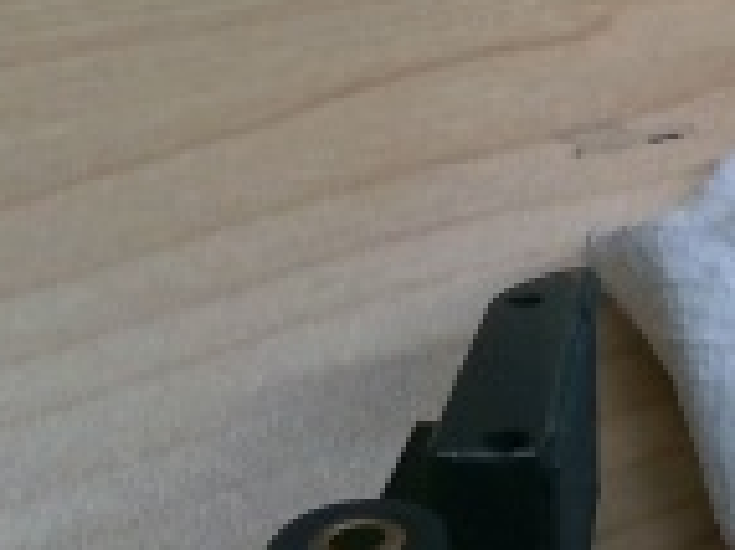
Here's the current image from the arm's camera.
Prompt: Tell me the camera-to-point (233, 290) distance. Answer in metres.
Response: The camera is 0.126 metres from point (233, 290).

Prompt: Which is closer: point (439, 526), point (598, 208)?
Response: Pretty sure it's point (439, 526).

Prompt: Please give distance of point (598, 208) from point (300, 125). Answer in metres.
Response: Just about 0.037 metres.

